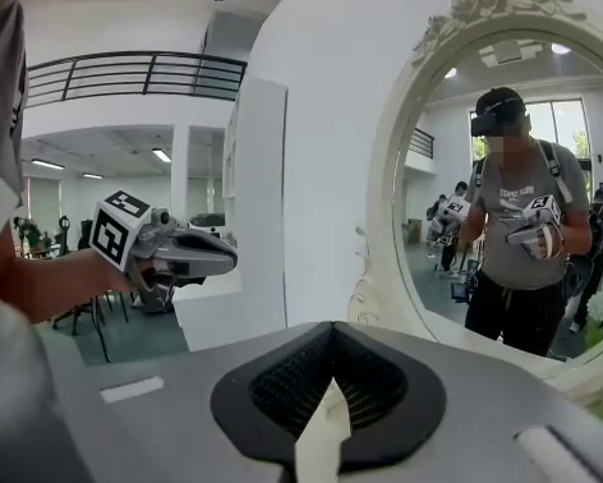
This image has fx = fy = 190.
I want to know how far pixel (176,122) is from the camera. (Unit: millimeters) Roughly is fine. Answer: Depth: 2516 millimetres.
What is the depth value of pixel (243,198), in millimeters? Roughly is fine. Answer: Its depth is about 980 millimetres.
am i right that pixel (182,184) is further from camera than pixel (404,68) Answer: yep
